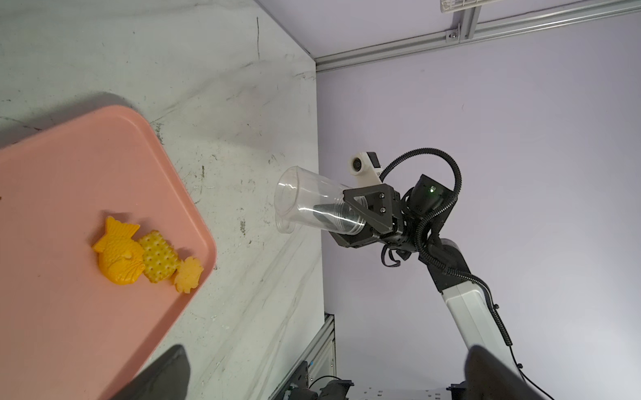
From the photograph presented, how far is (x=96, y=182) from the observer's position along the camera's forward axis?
0.270m

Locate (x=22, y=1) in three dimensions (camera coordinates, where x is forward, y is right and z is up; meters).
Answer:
(0.229, -0.236, 0.147)

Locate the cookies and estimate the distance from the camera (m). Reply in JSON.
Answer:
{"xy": [149, 256], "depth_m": 0.299}

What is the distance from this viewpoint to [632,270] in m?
0.584

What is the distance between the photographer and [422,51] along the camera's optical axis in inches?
28.68

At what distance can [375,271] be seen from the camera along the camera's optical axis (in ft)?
2.659

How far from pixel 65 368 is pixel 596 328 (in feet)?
3.145

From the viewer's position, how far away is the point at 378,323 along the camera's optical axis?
0.822m

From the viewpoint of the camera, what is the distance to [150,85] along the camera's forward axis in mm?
327

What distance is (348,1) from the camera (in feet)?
1.849

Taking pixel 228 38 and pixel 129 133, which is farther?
pixel 228 38

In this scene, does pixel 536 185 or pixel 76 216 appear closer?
pixel 76 216

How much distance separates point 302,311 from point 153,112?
1.709ft

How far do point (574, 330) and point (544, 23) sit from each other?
68.0cm

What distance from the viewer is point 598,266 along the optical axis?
60.7 centimetres

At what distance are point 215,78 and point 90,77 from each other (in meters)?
0.172

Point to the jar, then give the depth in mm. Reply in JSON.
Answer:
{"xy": [306, 206], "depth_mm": 330}

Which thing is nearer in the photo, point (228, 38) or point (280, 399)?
point (228, 38)

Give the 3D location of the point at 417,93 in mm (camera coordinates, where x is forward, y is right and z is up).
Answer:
(740, 264, 271)
